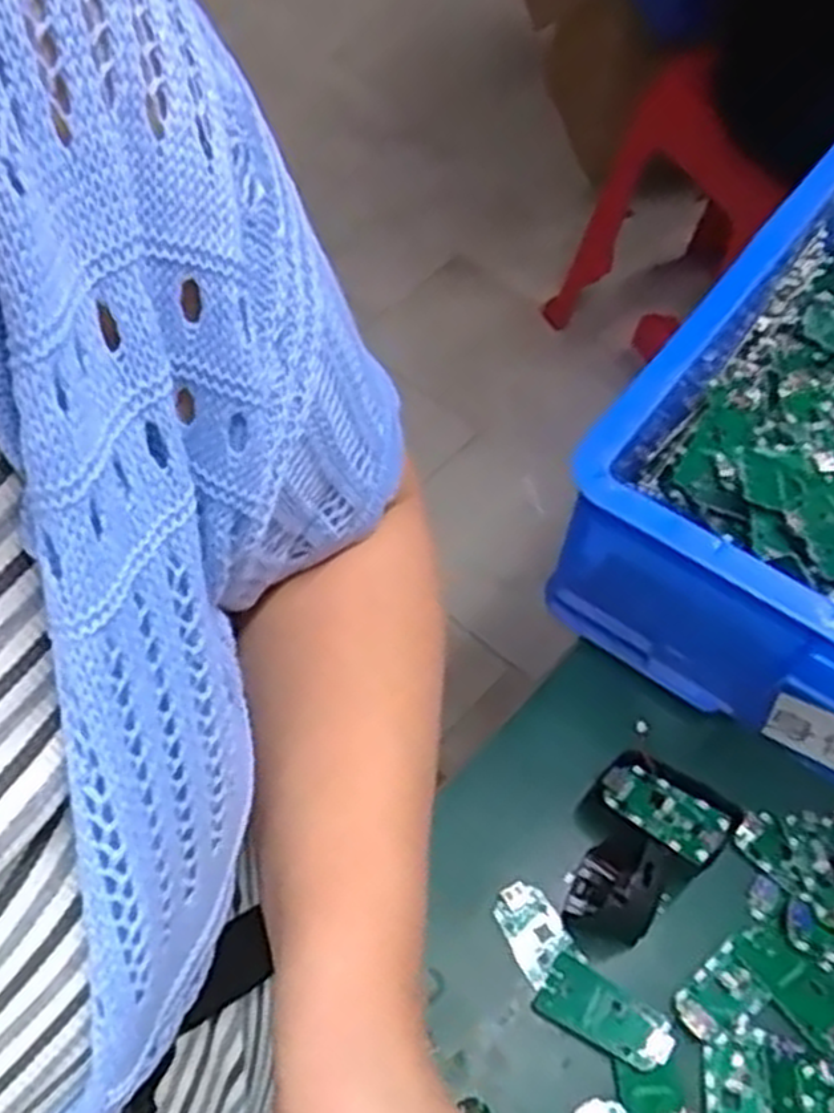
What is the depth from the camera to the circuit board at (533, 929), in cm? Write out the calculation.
Opposite edges: (498, 893), (545, 985)
Real span parallel to the image plane: about 5.5 cm
Span in the image = sqrt((545 - 498)^2 + (985 - 893)^2) = 103 px
Focal length: about 990 px
Distance = focal length * real span / span in the image = 990 * 5.5 / 103 = 52.9 cm
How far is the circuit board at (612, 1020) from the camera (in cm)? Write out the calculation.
Opposite edges: (545, 977), (671, 1052)
Real span parallel to the image plane: about 7.4 cm
Span in the image = sqrt((671 - 545)^2 + (1052 - 977)^2) = 147 px
Distance = focal length * real span / span in the image = 990 * 7.4 / 147 = 49.8 cm
